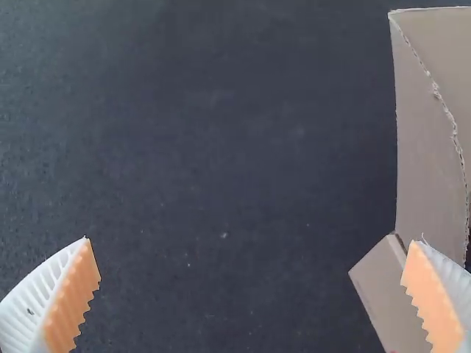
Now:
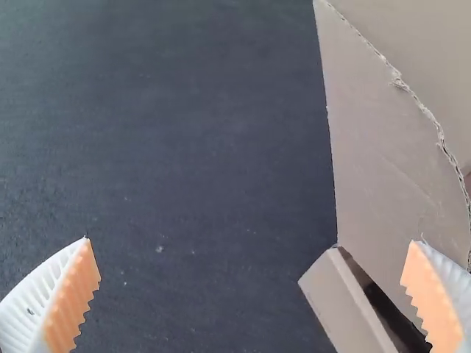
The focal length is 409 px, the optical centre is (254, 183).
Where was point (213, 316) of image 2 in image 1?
[270, 300]
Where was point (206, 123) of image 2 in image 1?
[269, 125]
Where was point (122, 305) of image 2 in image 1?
[183, 286]
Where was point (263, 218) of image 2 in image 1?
[319, 213]
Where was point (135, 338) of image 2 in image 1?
[194, 318]
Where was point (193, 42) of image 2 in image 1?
[256, 49]
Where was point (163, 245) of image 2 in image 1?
[226, 232]
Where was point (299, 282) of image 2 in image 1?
[349, 272]
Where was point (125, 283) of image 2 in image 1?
[188, 266]
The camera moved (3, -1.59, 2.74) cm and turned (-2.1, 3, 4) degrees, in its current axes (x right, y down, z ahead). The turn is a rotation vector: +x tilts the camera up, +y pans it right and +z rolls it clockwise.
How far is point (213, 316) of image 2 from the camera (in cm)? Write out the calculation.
Same point in image 1: (270, 300)
Lens distortion: too large to triangulate
Depth: about 26.1 cm
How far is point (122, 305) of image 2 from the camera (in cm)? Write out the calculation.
Same point in image 1: (183, 286)
Lens distortion: too large to triangulate
Depth: about 25.8 cm
